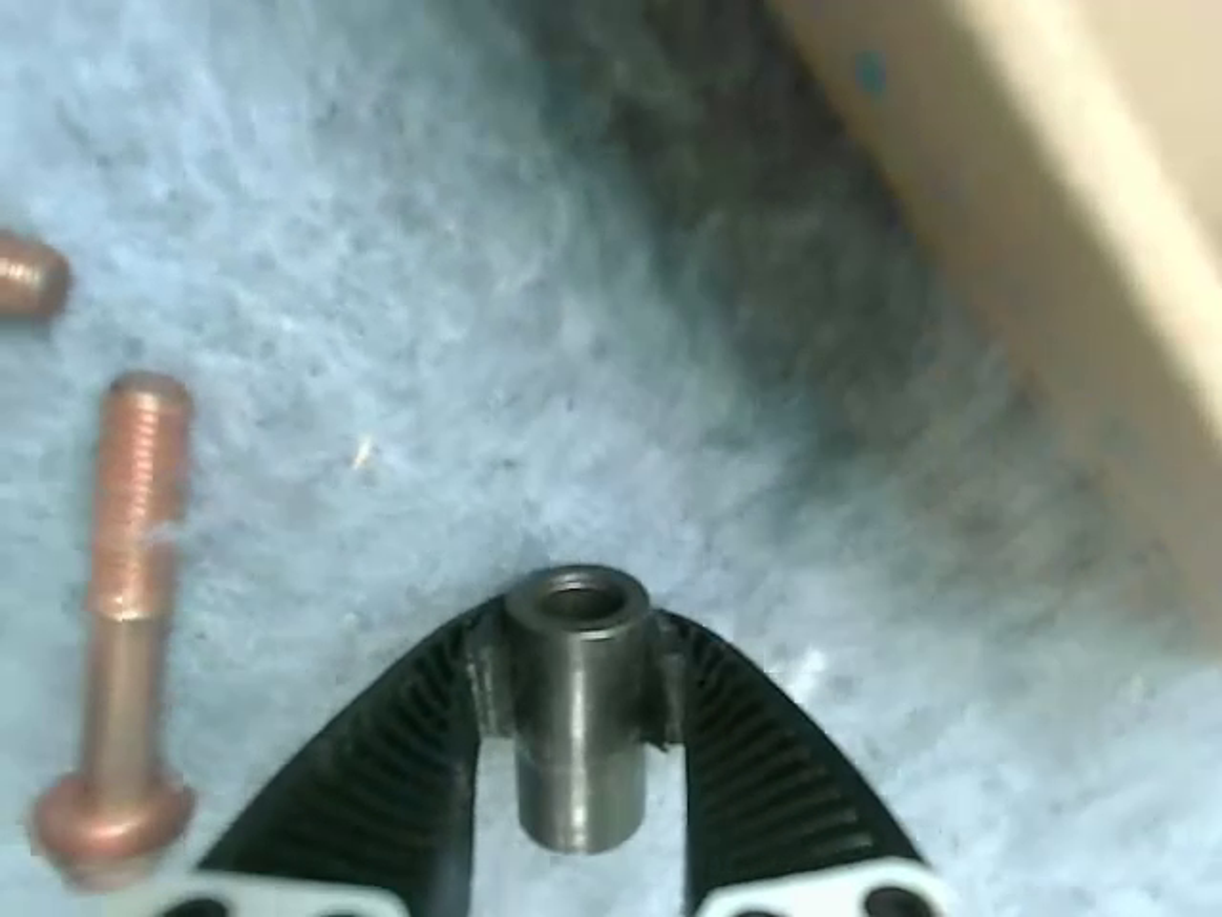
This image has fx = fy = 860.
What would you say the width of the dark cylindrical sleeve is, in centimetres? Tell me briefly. The estimated width of the dark cylindrical sleeve is 1.6 cm.
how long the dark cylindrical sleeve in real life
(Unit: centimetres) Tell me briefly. Judging from the image, the dark cylindrical sleeve is about 3.5 cm long.
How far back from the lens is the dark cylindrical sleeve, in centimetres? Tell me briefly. The depth of the dark cylindrical sleeve is 10.4 cm.
